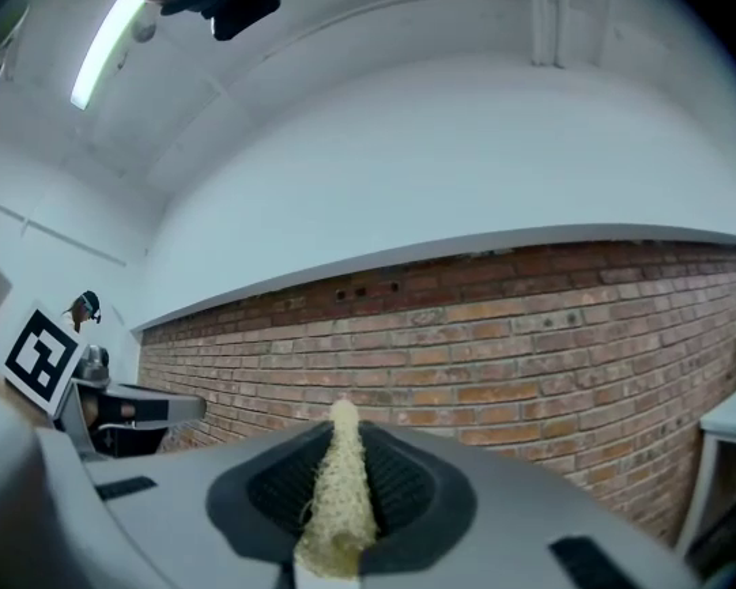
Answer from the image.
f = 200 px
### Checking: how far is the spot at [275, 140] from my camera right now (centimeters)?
111.8 cm.

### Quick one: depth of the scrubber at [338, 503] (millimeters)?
63 mm.

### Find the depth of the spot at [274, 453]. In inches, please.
2.4 in.

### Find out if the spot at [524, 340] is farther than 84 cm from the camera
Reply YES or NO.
NO.

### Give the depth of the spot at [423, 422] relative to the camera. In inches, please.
19.8 in.

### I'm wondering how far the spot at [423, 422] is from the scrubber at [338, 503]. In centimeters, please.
54.0 cm.

